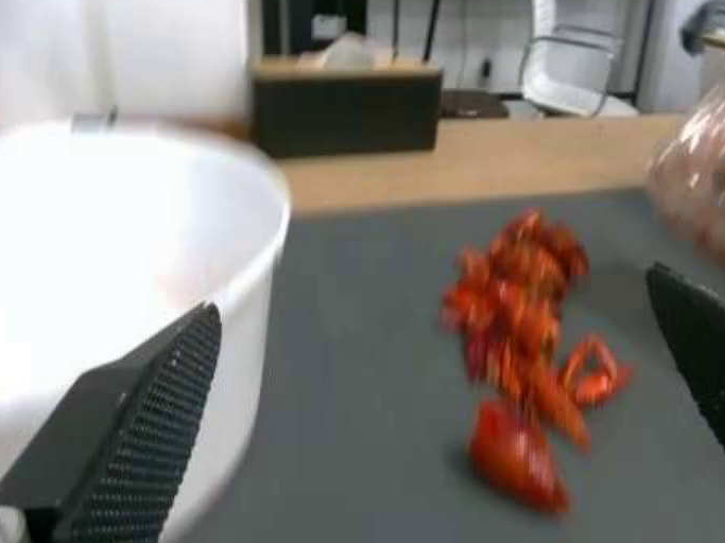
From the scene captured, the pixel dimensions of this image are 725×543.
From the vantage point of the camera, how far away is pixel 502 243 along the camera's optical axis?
1.370 feet

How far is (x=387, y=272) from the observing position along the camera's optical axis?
43.0 centimetres

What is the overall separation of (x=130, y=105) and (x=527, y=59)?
1.881 metres

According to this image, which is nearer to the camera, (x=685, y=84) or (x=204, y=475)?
(x=204, y=475)

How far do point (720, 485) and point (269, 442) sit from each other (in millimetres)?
244

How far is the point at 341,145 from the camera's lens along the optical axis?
2.047 feet

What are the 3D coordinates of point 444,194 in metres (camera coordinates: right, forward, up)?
(0.089, 0.556, 0.063)

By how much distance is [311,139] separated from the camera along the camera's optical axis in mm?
612

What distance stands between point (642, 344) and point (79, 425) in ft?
1.212

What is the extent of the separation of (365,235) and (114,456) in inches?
15.83

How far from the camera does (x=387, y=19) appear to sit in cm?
265.6

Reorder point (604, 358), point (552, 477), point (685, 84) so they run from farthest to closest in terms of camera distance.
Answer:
point (685, 84), point (604, 358), point (552, 477)

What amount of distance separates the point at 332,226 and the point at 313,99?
0.157 m

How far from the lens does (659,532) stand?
246 millimetres

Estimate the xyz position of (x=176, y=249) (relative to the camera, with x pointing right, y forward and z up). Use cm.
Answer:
(-12.7, 36.0, 1.2)

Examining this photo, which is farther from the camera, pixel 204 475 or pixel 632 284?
pixel 632 284

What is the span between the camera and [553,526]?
249 millimetres

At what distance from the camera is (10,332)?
332 mm

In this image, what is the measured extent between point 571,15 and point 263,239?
3095 mm

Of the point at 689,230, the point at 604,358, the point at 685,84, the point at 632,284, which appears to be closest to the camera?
the point at 604,358

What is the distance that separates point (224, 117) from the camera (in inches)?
26.02

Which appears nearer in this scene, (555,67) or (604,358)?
(604,358)

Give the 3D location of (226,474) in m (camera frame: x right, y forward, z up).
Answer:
(-0.070, 0.273, -0.079)
